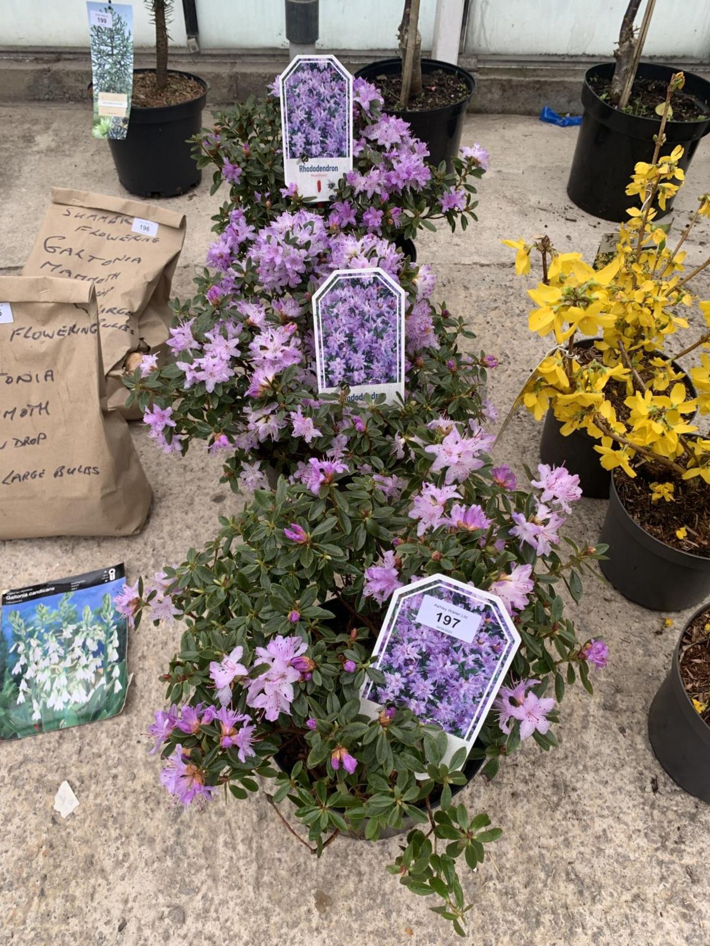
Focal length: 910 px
The picture puts the black plastic plant pot at 160,147 at a depth of 153.2 centimetres.
In the depth comparison of the brown paper bag at 115,271 and the plant label tag at 442,656, the closer one is the plant label tag.
The camera is separated from the point at 414,662 by 67.2 centimetres.
